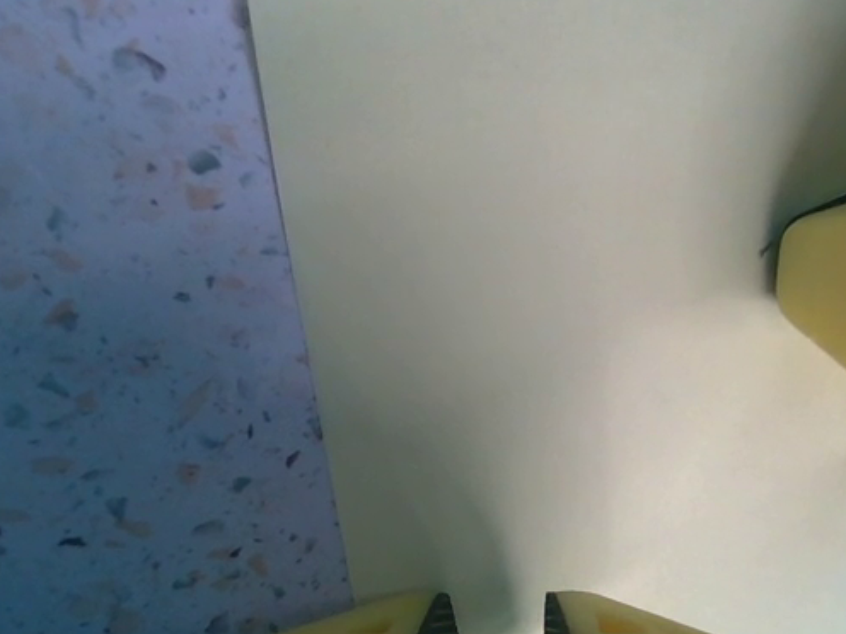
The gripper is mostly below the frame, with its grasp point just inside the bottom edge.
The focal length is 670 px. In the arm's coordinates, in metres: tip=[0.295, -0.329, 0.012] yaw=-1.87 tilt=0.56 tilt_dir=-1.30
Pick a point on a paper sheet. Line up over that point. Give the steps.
Paper sheet: at (541, 171)
Going straight down, the gripper lands at: (483, 614)
Error right in the image ≈ 0.008 m
Error up in the image ≈ 0.061 m
Image right, in the arm's axes = (cos(yaw), sin(yaw)) = (cos(-1.87), sin(-1.87)) = (-0.295, -0.956)
Image up, in the arm's axes = (-sin(yaw), cos(yaw)) = (0.956, -0.295)
Move = error right × image right + error up × image up = 0.008 × (-0.295, -0.956) + 0.061 × (0.956, -0.295) = (0.056, -0.026) m
Target = tip + move = (0.295, -0.329) + (0.056, -0.026) = (0.351, -0.355) m
Length of the move = √(0.056² + (-0.026)²) = 0.062 m
Lined up before moving (within 0.02 m)? 0.062 ≥ 0.02, so no
